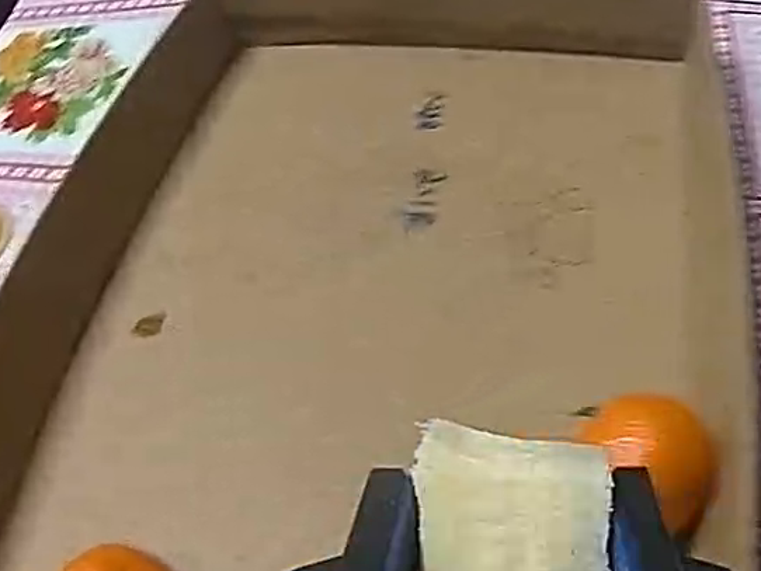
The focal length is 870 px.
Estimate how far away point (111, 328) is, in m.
0.261
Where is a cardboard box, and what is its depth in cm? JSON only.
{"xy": [365, 204], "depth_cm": 29.1}
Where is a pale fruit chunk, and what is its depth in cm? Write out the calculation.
Position in the image: (514, 519)
Edges: (419, 542), (606, 544)
Size in pixels = sqrt((606 - 419)**2 + (544 - 542)**2) = 187 px
True size ~ 2.3 cm
Distance from the camera = focal length * true size / size in pixels = 870 * 2.3 / 187 = 10.7 cm
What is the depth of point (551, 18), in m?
0.336
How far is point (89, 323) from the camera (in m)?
0.262
